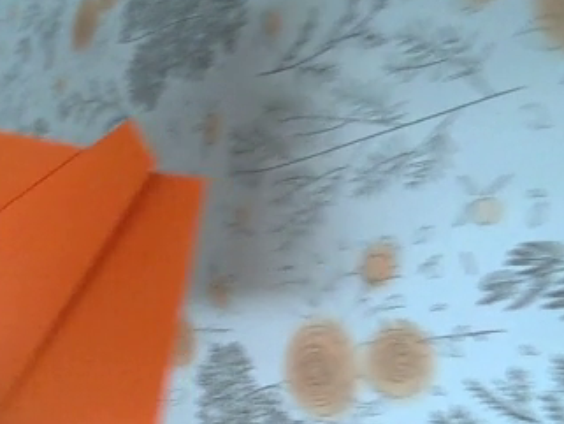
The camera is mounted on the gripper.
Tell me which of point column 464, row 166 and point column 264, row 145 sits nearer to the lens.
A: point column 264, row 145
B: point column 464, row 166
B
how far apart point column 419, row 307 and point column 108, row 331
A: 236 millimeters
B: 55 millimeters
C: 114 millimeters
C
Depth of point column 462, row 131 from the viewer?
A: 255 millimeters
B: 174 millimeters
A
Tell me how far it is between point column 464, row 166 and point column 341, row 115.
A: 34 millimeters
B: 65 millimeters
B
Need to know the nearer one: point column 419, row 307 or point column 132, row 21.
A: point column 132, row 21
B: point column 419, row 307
B
